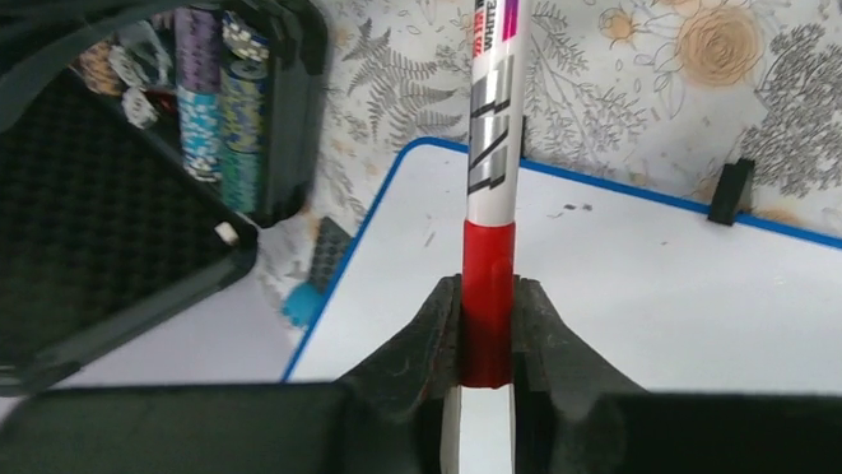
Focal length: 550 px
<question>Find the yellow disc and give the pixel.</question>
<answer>I don't see a yellow disc.</answer>
